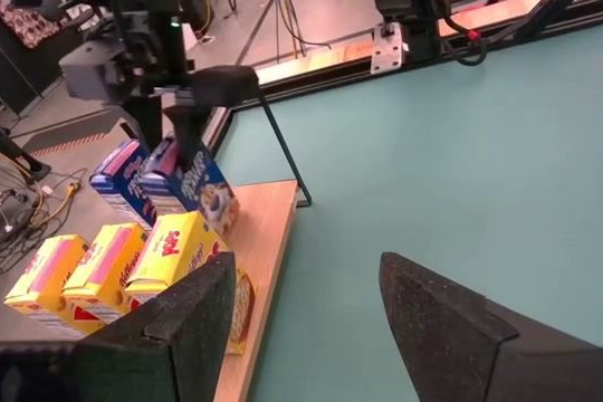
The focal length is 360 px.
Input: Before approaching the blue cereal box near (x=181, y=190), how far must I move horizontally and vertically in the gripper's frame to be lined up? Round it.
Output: Left: 11 cm; down: 6 cm.
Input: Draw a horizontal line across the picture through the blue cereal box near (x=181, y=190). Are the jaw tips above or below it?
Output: Below.
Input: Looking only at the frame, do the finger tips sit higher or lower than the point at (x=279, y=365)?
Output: Higher.
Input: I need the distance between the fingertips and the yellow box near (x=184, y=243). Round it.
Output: 18 cm.
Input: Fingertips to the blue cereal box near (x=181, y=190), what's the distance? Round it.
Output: 28 cm.
